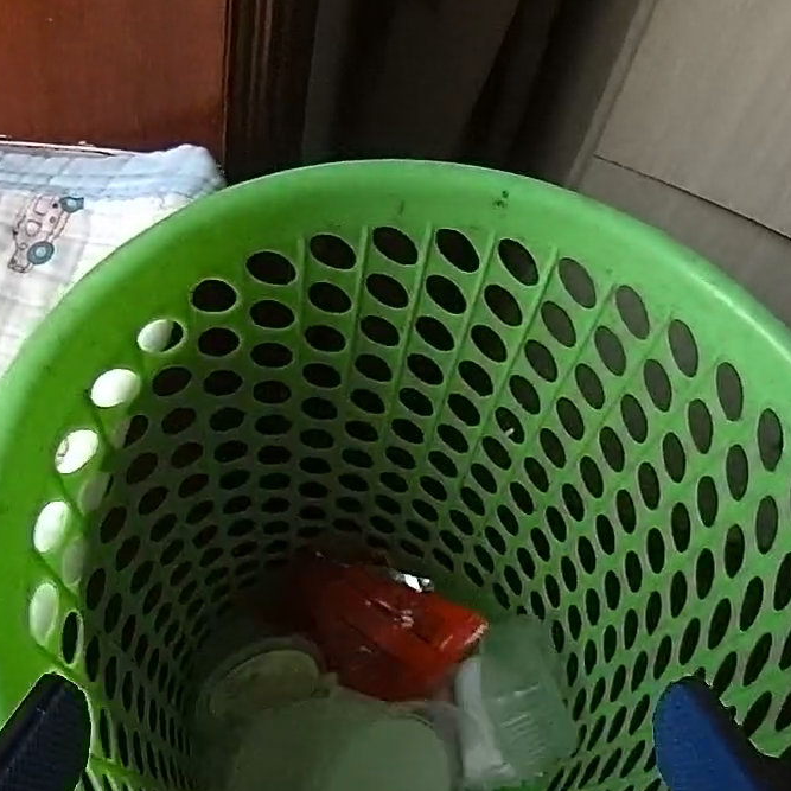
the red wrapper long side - 9.4 centimeters.
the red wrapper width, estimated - 6.0 centimeters.
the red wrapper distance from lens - 34.7 centimeters.
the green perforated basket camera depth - 23.4 centimeters.
